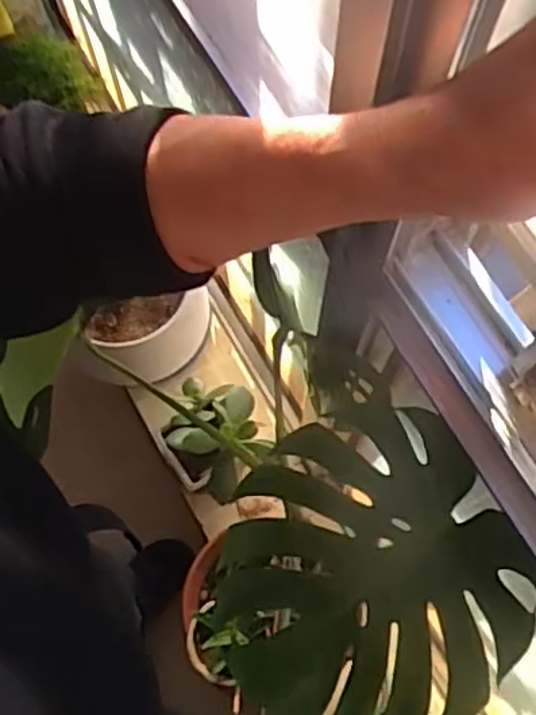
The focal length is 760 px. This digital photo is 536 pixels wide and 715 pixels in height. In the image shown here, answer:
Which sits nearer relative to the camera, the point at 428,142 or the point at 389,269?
the point at 428,142

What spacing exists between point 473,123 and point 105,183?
0.525 feet

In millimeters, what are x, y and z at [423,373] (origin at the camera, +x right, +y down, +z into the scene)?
(96, 10, 469)

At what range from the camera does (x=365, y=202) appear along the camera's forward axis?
27.9 centimetres

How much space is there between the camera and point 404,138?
10.25 inches

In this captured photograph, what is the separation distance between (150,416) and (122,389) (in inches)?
3.50

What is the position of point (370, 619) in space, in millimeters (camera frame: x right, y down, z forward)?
(80, 204, 595)

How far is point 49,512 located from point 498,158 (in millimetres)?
288

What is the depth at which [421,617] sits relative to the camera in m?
0.579

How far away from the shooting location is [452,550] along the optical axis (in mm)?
582

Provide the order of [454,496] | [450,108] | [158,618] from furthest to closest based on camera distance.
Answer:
[158,618] → [454,496] → [450,108]

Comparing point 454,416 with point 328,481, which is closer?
point 454,416

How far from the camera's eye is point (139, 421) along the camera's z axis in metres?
1.298

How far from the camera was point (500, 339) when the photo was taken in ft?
1.567

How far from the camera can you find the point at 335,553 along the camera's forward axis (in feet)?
1.999

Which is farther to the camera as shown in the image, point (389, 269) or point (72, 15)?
point (72, 15)

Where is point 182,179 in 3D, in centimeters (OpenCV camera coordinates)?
(-3.4, -7.3, 31.1)

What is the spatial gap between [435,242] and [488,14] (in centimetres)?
22.5

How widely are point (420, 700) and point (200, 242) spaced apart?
0.417m

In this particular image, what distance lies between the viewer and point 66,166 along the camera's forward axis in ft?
1.104

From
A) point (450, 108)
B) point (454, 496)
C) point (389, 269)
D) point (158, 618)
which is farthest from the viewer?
point (158, 618)

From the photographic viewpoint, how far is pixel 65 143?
1.125 feet

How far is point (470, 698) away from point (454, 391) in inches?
9.86
